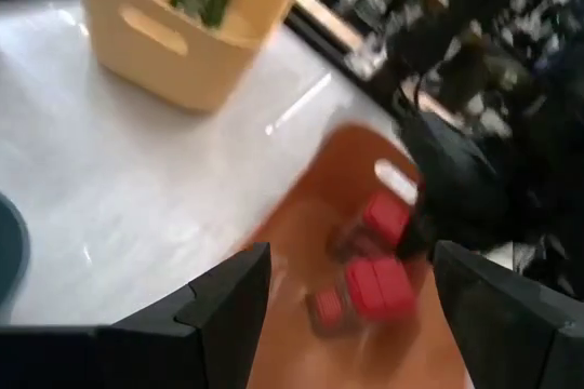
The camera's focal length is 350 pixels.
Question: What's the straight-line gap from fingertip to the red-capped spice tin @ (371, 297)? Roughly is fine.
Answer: Estimated at 20 cm.

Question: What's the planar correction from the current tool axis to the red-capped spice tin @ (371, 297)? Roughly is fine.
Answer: The gripper should go 3 cm to the right and 12 cm down.

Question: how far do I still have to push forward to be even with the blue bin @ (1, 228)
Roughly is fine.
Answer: Roughly 6 cm.

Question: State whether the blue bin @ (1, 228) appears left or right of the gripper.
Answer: It's left for the blue bin @ (1, 228).

